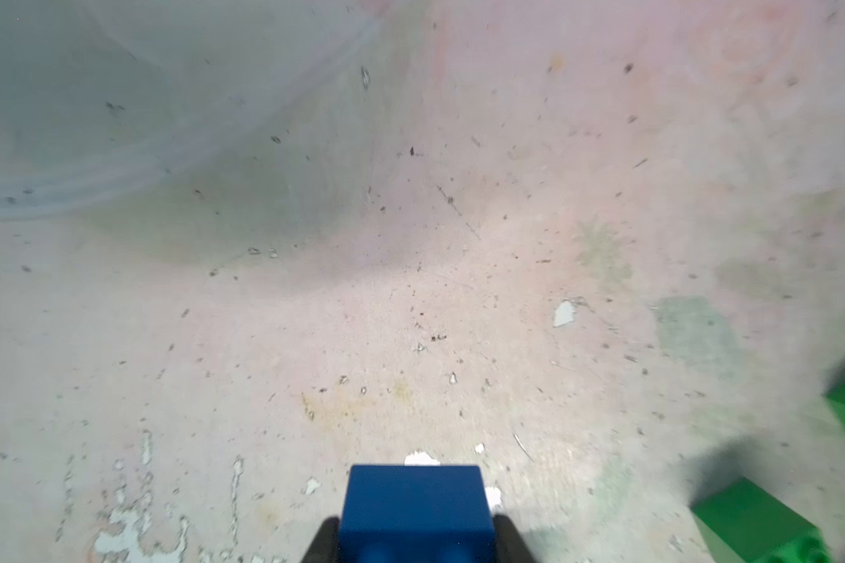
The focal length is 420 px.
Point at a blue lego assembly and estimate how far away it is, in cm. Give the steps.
Pixel: (415, 531)
Edge pixels: (339, 548), (494, 548)
Size in pixels = 494 - 339 = 155 px
Actual size: about 3.0 cm
Distance = focal length * actual size / size in pixels = 420 * 3.0 / 155 = 8.1 cm
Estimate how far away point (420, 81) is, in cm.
17.8
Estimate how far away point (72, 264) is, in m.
0.188
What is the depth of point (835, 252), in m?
0.190
